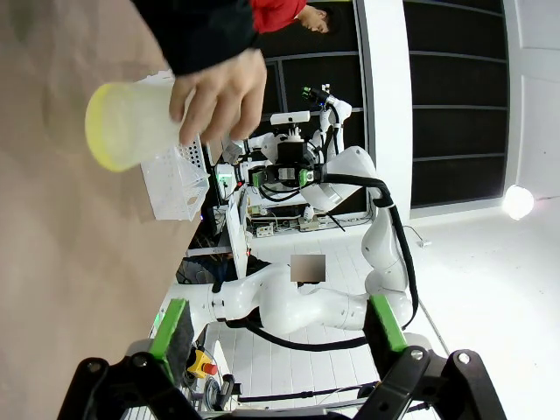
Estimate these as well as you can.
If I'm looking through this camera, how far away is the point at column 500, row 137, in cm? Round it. The point at column 500, row 137 sits about 450 cm away.
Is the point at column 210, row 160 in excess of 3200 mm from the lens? No.
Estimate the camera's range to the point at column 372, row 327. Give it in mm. Depth: 123 mm.
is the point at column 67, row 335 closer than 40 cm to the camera Yes.
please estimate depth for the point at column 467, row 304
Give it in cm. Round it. Around 313 cm.
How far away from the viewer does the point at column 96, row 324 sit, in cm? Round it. 34 cm, roughly.
